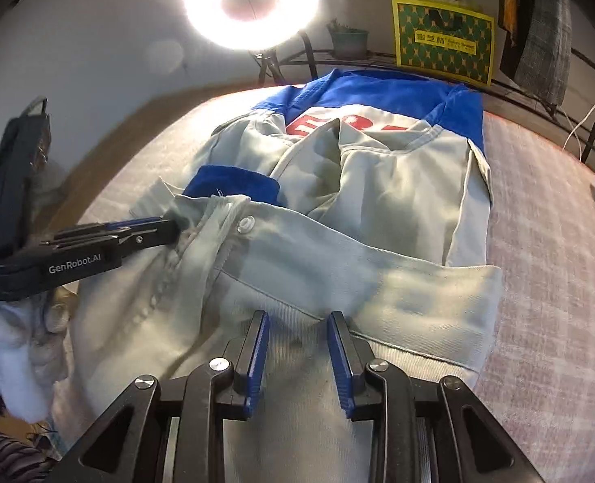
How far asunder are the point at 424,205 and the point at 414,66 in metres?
0.797

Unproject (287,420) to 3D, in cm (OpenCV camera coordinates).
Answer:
(-0.4, 8.9, 10.2)

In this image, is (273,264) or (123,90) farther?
(123,90)

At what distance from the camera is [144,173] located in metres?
0.335

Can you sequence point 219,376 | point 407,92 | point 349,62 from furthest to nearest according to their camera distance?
point 349,62 > point 407,92 > point 219,376

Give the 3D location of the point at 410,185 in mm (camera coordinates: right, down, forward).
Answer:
(74, -37, 151)

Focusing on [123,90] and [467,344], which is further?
[123,90]

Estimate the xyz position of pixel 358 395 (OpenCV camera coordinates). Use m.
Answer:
(0.020, 0.050, 0.070)

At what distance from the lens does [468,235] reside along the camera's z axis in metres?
0.132

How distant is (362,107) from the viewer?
0.949 ft

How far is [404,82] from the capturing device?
0.311m

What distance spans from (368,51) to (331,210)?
964mm

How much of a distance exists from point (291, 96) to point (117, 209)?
1.040ft

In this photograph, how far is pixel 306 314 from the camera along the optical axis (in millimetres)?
125

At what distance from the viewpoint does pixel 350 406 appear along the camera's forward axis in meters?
0.068

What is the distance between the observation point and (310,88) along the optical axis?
35.2 cm

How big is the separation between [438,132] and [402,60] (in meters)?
0.709

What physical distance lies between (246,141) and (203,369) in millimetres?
211

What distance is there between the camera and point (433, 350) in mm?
98

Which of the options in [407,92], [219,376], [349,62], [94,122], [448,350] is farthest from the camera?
[94,122]

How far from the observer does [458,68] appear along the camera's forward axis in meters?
0.532

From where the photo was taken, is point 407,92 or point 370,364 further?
point 407,92

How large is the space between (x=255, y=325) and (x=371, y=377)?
0.187ft
